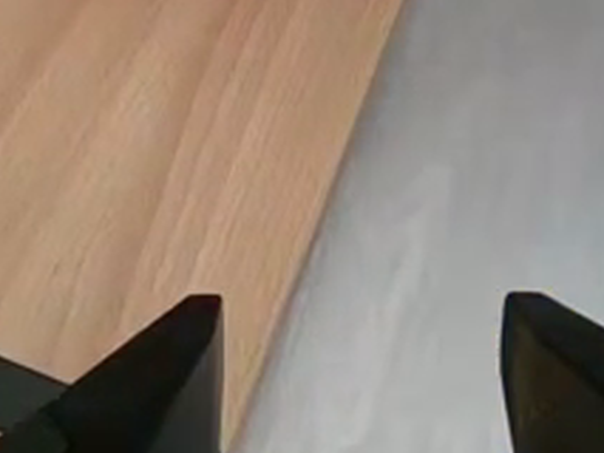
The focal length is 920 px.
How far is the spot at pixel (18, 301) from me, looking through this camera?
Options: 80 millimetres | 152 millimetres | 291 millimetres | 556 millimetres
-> 291 millimetres
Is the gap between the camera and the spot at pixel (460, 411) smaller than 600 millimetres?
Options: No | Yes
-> Yes
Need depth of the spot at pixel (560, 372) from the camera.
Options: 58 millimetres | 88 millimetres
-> 88 millimetres
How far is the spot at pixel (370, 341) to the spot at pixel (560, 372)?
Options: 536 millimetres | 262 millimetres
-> 262 millimetres
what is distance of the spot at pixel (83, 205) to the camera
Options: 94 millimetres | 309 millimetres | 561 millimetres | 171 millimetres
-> 309 millimetres
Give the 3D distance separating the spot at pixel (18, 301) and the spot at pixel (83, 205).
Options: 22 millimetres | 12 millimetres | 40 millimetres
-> 40 millimetres
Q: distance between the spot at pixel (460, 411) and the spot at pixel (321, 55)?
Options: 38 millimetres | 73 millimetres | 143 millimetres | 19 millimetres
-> 143 millimetres
